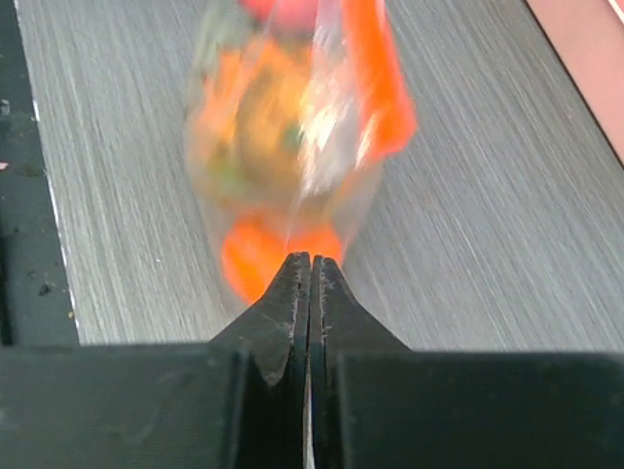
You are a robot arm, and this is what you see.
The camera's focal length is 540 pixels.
Q: Give the depth of pixel <527, 191> relative to the camera. (Unit: millimeters)
A: 442
Q: Give the depth of pixel <134, 114> relative to the camera. (Unit: millimeters)
A: 405
Q: Give the depth of pixel <584, 159> relative to the camera. (Unit: millimeters)
A: 466
Q: Give the depth of pixel <599, 137> relative to the camera. (Unit: millimeters)
A: 479
Q: Give the depth of pixel <43, 151> relative to the camera. (Unit: millimeters)
A: 382
Q: Give the depth of pixel <35, 300> relative to the camera. (Unit: millimeters)
A: 356
